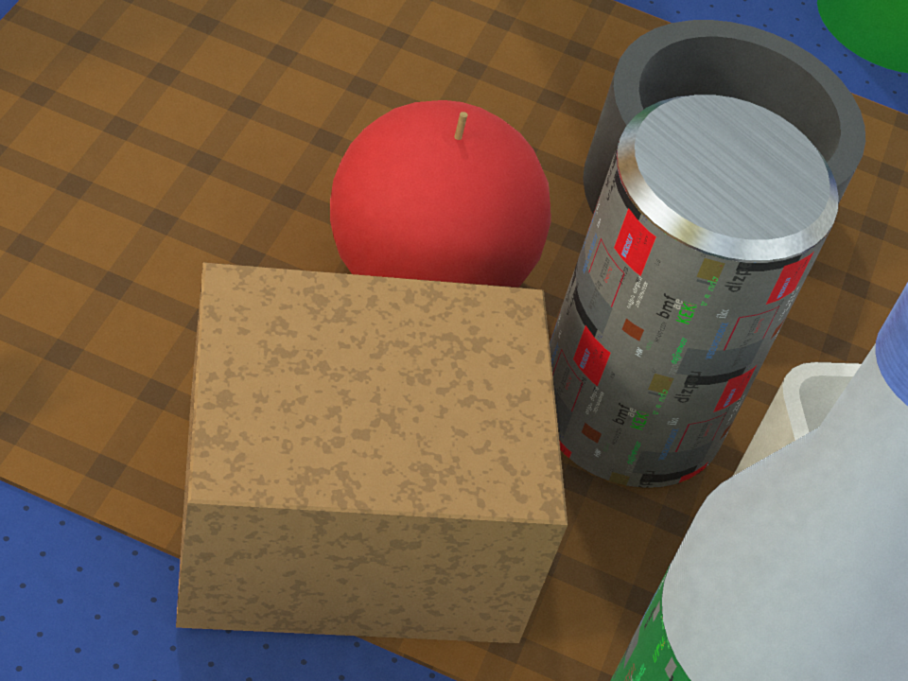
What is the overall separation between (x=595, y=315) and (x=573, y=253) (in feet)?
0.372

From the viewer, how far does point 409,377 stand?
48.9 cm

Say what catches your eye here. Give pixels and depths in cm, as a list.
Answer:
- box [369,457]: 46.9 cm

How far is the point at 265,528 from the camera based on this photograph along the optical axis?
0.462 metres

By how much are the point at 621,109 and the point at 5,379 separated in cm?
23.3

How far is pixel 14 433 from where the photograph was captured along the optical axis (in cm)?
53.5

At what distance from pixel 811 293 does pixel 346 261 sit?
181 millimetres

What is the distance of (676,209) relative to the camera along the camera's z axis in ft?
1.555

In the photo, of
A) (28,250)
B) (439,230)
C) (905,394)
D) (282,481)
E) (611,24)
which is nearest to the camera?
(905,394)

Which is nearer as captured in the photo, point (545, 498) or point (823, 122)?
point (545, 498)

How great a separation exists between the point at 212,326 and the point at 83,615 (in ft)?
0.311

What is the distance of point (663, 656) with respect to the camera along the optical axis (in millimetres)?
398

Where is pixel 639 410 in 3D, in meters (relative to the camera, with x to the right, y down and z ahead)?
(0.058, 0.022, 0.528)

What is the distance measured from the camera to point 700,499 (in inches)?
22.26

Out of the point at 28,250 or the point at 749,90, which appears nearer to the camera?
the point at 28,250

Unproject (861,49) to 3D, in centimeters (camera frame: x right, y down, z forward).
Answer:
(17.5, -12.5, 73.0)

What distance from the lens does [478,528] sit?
0.467m

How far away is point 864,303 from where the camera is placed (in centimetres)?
63.6
